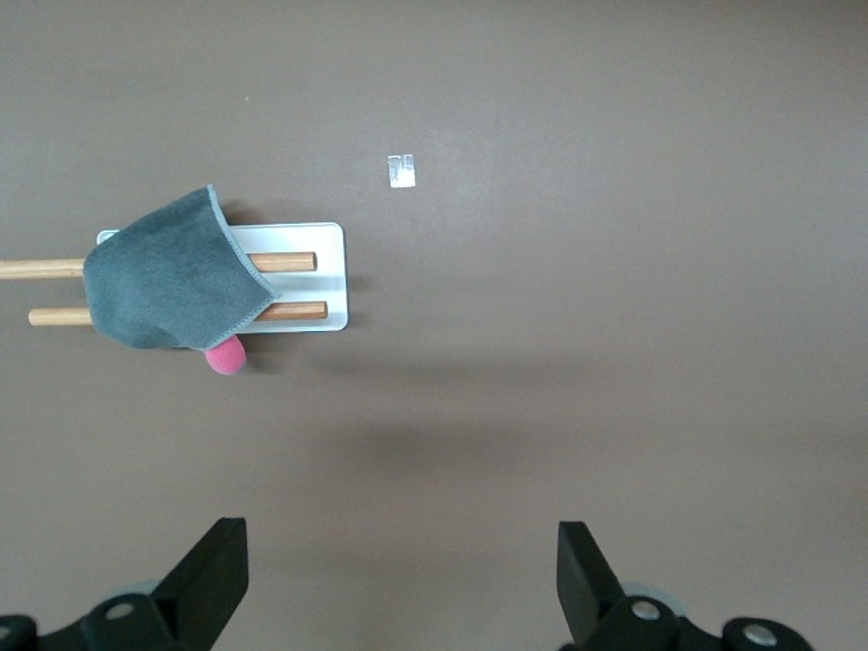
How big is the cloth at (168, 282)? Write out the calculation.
True size ≈ 10.8 cm
Opposite edges: (132, 224), (209, 347)
Apparent size = √((209 - 132)² + (347 - 224)²) = 145 px
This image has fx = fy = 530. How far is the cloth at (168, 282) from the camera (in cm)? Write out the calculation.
Distance = focal length · true size / apparent size = 530 · 10.8 / 145 = 39.5 cm
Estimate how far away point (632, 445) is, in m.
0.552
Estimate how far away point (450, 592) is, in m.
0.575
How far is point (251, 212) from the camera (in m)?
0.516
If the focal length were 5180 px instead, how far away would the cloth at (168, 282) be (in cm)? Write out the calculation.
Distance = focal length · true size / apparent size = 5180 · 10.8 / 145 = 385.8 cm
